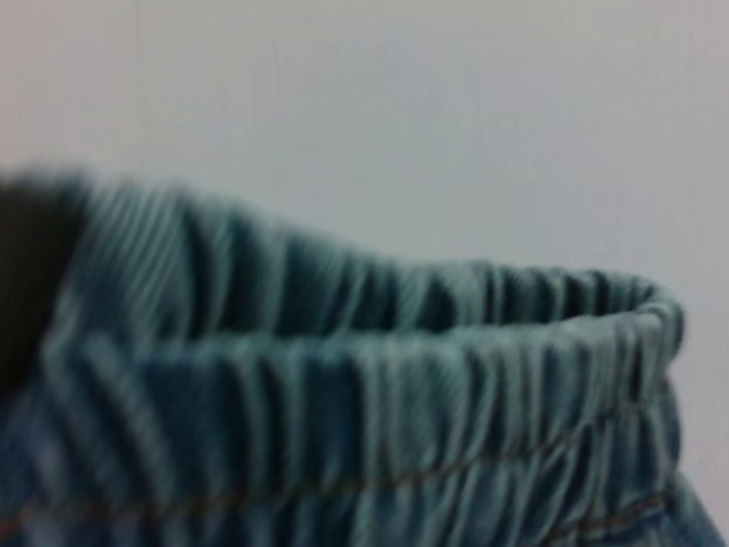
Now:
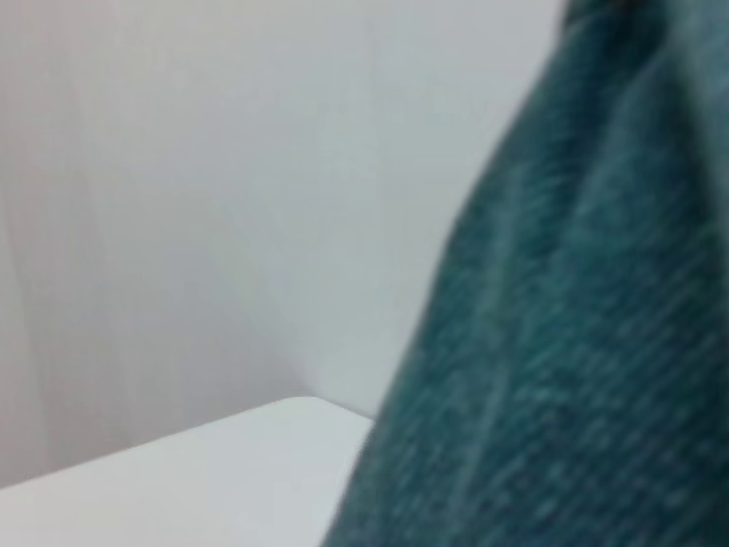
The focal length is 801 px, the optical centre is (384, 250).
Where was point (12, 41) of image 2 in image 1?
out of view
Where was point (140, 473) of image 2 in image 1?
out of view
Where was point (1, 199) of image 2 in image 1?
out of view
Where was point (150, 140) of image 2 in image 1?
out of view
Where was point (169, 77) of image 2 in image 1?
out of view
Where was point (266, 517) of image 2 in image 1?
out of view
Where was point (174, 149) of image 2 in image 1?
out of view
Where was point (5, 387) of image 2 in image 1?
out of view
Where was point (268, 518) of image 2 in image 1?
out of view
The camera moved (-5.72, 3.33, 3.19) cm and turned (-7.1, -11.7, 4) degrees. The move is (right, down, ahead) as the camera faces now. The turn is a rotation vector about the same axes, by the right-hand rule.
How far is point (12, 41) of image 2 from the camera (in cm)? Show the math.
Same point in image 1: out of view, so can't triangulate
Depth ≈ 93.5 cm
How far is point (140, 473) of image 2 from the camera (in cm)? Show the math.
Same point in image 1: out of view, so can't triangulate
Depth ≈ 63.6 cm
